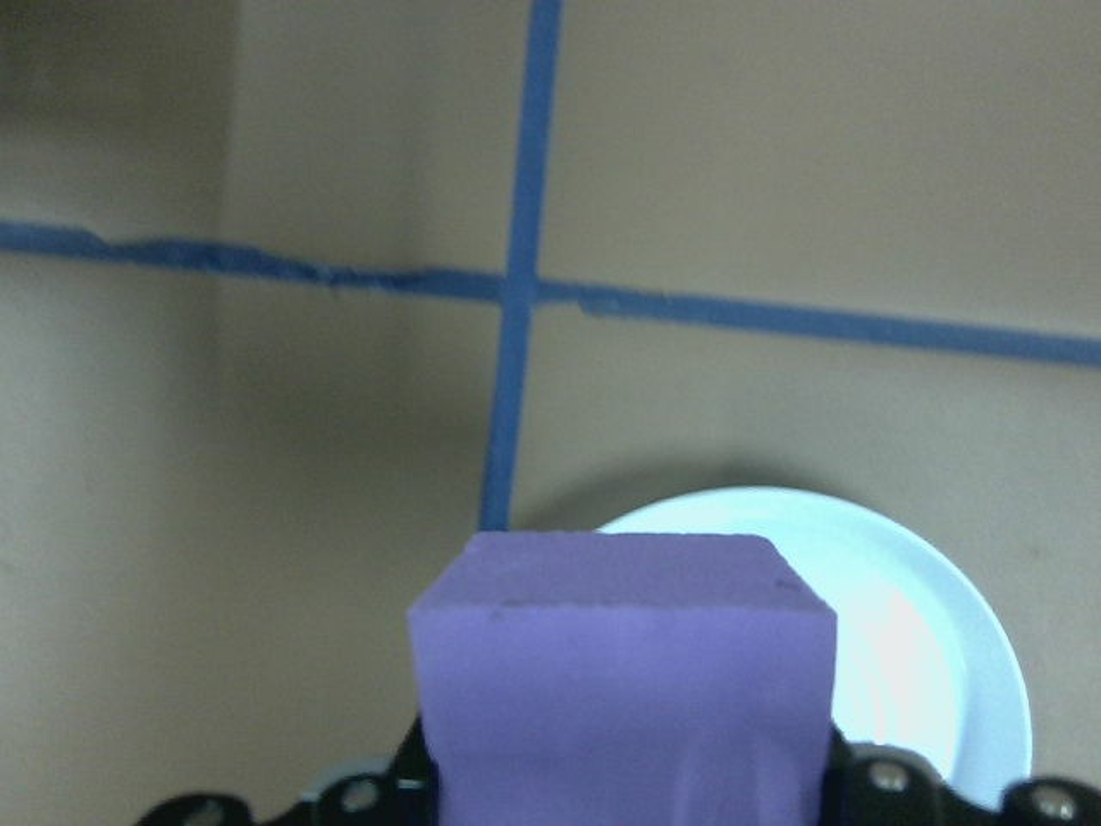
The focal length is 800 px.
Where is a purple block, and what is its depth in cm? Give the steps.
Pixel: (613, 678)
Edge pixels: (418, 678), (831, 678)
Span in pixels = 831 - 418 = 413 px
Physical span ≈ 6.0 cm
Depth = focal length · physical span / span in pixels = 800 · 6.0 / 413 = 11.6 cm
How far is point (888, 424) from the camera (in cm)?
26.8
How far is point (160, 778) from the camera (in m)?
0.271
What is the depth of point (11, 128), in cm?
24.9
